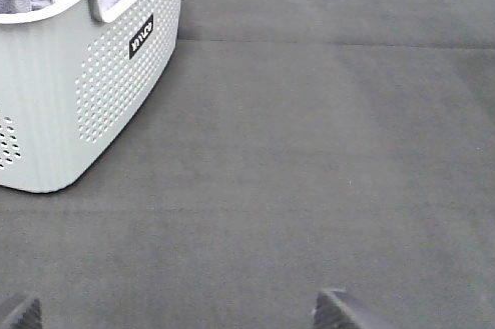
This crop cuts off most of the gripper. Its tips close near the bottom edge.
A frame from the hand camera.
The off-center distance of the grey basket at (39, 110) from the gripper centerline is 10.6 cm left.
The camera is separated from the grey basket at (39, 110) by 39.9 cm.
